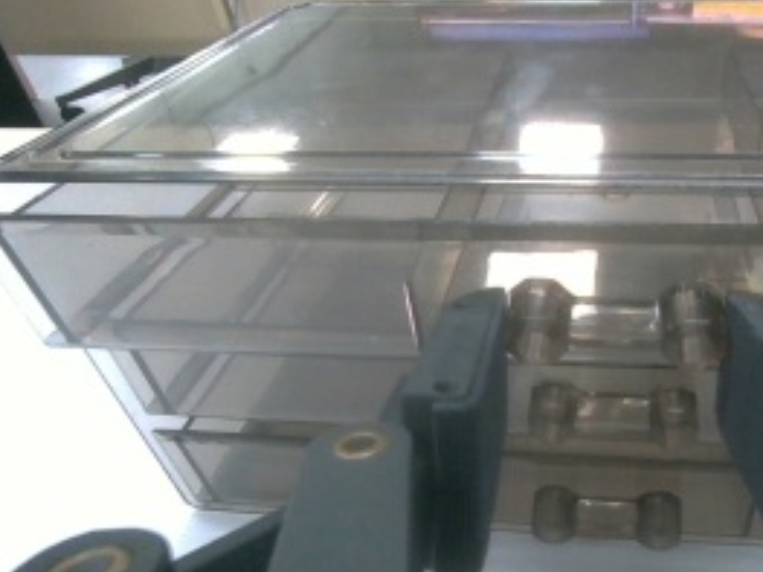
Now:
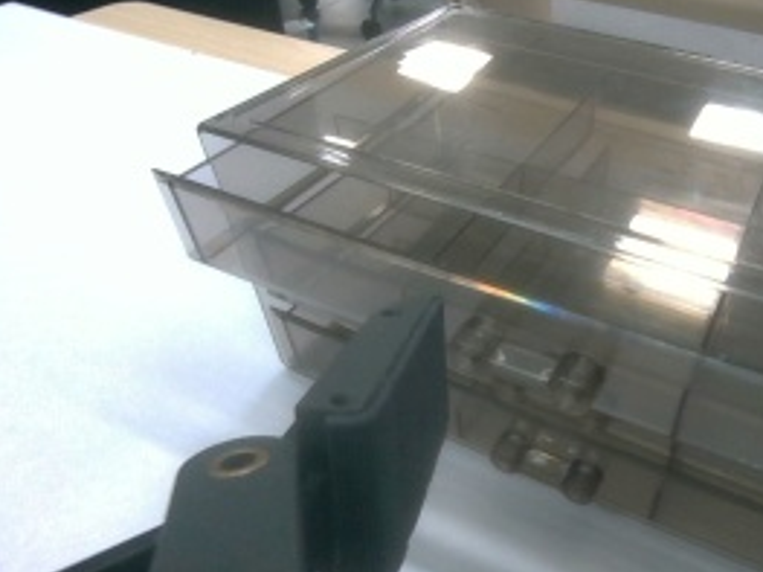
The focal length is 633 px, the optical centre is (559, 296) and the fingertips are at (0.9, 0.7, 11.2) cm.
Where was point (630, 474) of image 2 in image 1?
[713, 489]
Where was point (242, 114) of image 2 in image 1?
[49, 149]
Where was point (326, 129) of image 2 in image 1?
[197, 142]
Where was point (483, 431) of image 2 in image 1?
[515, 502]
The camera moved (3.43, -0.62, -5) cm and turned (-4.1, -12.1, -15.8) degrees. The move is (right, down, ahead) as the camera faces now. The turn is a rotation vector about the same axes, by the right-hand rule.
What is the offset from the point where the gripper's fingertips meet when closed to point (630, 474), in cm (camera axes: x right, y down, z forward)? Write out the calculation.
In image 1: (713, 489)
Lens distortion: small
With the camera's turn undone = (713, 489) rotated by (4.1, 12.1, 15.8) degrees = (800, 507)
Parallax in x = 800 - 630 = 170 px
Pixels from centre = 800 - 559 = 241 px
Depth = (focal length · move right - pixels from centre · move ahead) / parallax = (633 · 3.43 - 241 · (-5)) / 170 = (2171.19 - (-1205)) / 170 = 3376.19 / 170 = 19.9 cm
Right of the camera = (x - centre x) · depth / focal length = (630 - 559) · 19.9 / 633 = 2.2 cm
Down from the camera = (y - centre y) · depth / focal length = (474 - 296) · 19.9 / 633 = 5.6 cm
Offset = (right, down, depth) - fingertips = (2.2, 5.6, 19.9) - (0.9, 0.7, 11.2) = (1.3, 4.9, 8.7) cm
Would closing now pinch that exact spot? no
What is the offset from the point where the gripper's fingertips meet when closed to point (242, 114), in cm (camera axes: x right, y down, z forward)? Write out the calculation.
In image 1: (49, 149)
Lens distortion: small
With the camera's turn undone = (49, 149) rotated by (4.1, 12.1, 15.8) degrees = (286, 18)
Parallax in y = 18 - 114 = -96 px
Pixels from centre = 18 - 296 = -278 px
Depth = (focal length · move down - pixels from centre · move ahead) / parallax = (633 · (-0.62) - (-278) · (-5)) / (-96) = (-392.46 - 1390) / (-96) = -1782.46 / (-96) = 18.6 cm
Right of the camera = (x - centre x) · depth / focal length = (242 - 559) · 18.6 / 633 = -9.3 cm
Down from the camera = (y - centre y) · depth / focal length = (114 - 296) · 18.6 / 633 = -5.3 cm
Offset = (right, down, depth) - fingertips = (-9.3, -5.3, 18.6) - (0.9, 0.7, 11.2) = (-10.2, -6.0, 7.4) cm
Would closing now pinch that exact spot? no
